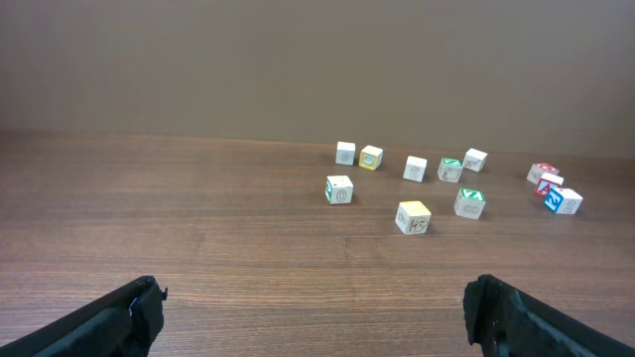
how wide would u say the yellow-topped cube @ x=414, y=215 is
4.3 centimeters.
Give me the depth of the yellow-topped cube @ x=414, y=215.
39.1 centimeters.
